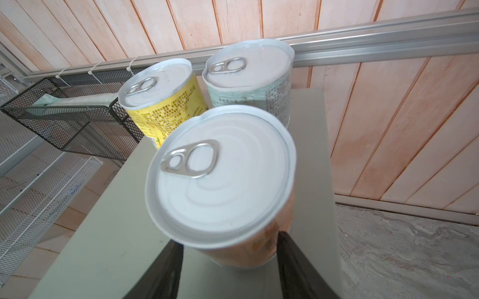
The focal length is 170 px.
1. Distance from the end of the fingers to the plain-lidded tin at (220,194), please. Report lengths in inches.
1.5 inches
